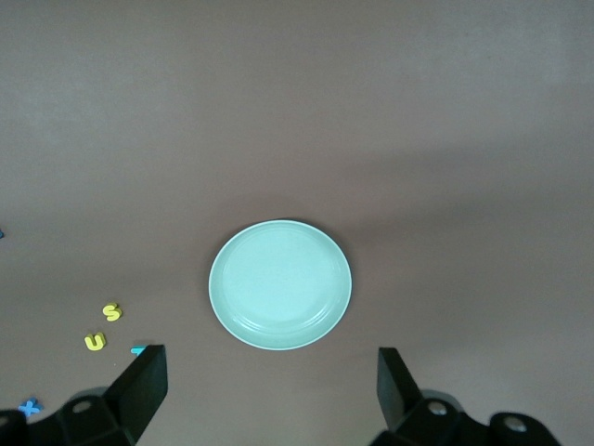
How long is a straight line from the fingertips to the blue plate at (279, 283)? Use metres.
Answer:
About 0.358 metres straight-line.
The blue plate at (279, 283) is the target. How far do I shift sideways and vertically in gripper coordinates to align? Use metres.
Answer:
Shift 0.014 metres to the left and 0.067 metres down.
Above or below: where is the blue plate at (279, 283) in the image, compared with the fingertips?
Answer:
The blue plate at (279, 283) appears above the fingertips in the image.
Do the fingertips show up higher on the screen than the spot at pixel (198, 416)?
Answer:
Yes.
